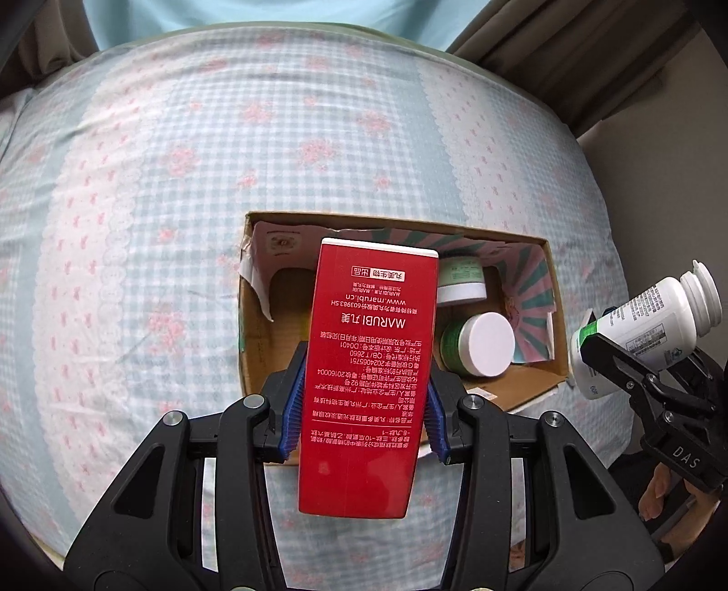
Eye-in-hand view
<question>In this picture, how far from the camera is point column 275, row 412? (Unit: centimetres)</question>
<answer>7.6</answer>
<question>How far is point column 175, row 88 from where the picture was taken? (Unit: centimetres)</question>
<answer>26.3</answer>
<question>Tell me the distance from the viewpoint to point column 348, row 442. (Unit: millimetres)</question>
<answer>87</answer>
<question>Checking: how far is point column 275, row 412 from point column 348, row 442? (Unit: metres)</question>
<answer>0.029</answer>
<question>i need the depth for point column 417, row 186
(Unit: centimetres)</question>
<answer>35.5</answer>
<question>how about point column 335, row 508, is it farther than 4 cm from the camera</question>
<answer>Yep</answer>
